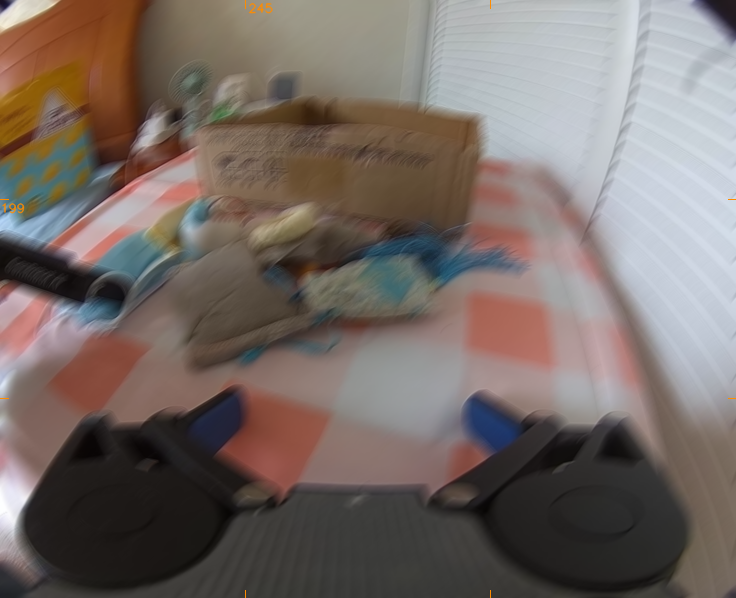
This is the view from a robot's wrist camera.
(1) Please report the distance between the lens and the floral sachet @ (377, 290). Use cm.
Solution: Close to 18.7 centimetres.
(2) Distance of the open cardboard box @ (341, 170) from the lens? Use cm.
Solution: It's 25.3 centimetres away.
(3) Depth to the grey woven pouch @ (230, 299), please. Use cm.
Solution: Maybe 17.8 centimetres.
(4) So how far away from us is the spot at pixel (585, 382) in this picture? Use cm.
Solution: Looks like 16.4 centimetres.
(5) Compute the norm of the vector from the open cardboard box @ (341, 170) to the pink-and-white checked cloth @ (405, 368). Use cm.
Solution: approx 16.7 centimetres
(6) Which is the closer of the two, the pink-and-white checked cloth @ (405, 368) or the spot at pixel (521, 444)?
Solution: That's the spot at pixel (521, 444).
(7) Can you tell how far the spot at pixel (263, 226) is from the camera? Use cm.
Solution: About 22.0 centimetres from the camera.
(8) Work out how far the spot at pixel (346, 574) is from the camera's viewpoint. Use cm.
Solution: Its depth is about 3.8 centimetres.
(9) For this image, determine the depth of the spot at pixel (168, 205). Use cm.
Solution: Roughly 31.9 centimetres from the viewpoint.
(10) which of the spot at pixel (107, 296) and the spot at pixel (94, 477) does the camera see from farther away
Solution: It's the spot at pixel (107, 296).
